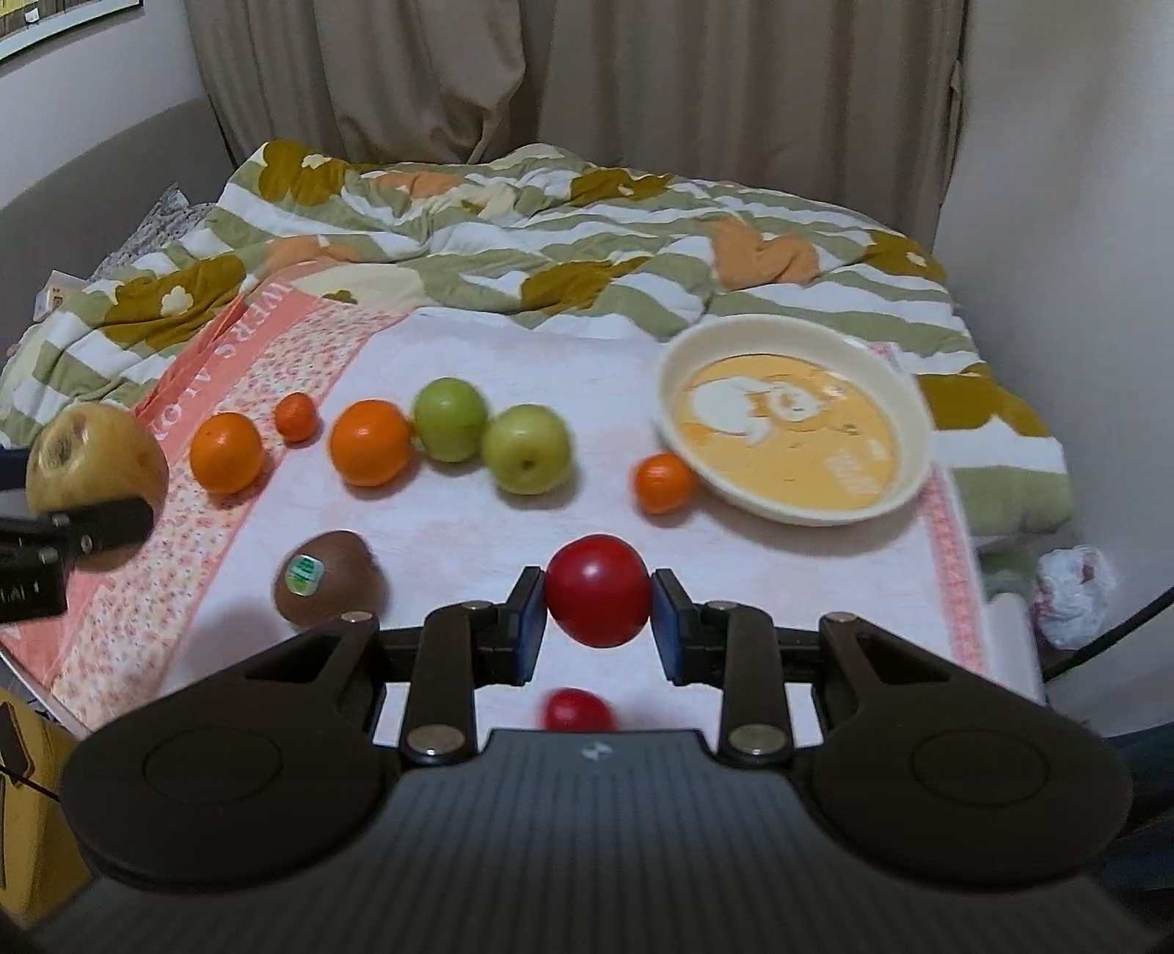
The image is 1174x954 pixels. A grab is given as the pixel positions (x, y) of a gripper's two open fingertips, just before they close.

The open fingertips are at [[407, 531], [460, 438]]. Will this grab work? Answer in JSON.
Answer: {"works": false, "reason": "misses"}

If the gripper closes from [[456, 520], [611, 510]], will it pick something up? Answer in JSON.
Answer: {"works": false, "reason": "misses"}

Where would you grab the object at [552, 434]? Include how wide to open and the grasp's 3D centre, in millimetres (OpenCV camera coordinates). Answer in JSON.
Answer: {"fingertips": [[481, 487], [581, 452]], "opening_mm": 65, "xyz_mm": [-36, 11, 327]}

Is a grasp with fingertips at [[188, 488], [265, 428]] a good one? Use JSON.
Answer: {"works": true}

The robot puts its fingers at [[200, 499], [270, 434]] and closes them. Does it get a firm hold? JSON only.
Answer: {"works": true}

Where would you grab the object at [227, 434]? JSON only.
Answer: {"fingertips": [[189, 478], [277, 446]]}

